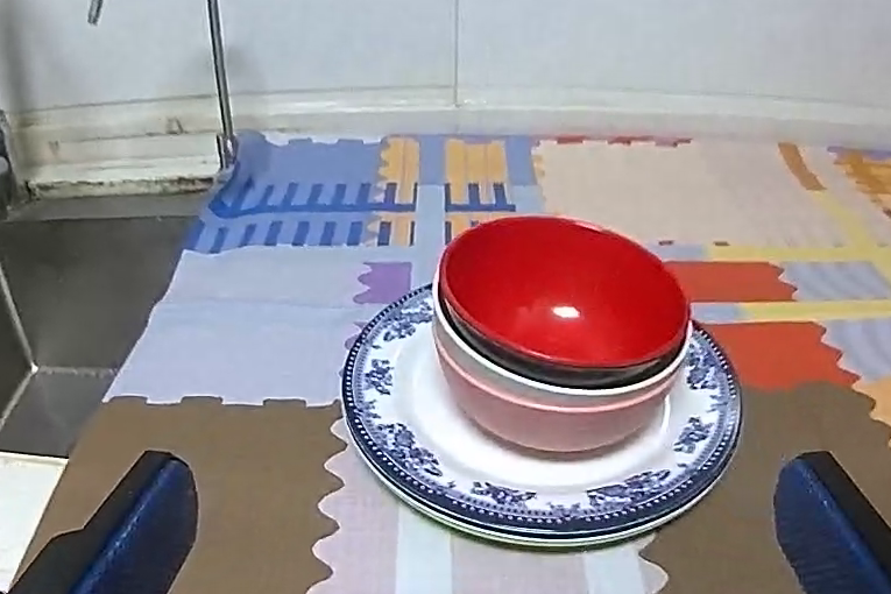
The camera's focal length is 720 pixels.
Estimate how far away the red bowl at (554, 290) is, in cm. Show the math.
Actual span ≈ 12.0 cm
Opposite edges: (442, 259), (687, 328)
Span in the image = sqrt((687 - 442)^2 + (328 - 259)^2) = 255 px
Depth = focal length * actual span / span in the image = 720 * 12.0 / 255 = 33.9 cm
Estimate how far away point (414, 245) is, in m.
0.56
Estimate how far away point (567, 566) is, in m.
0.30
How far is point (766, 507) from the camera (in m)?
0.33
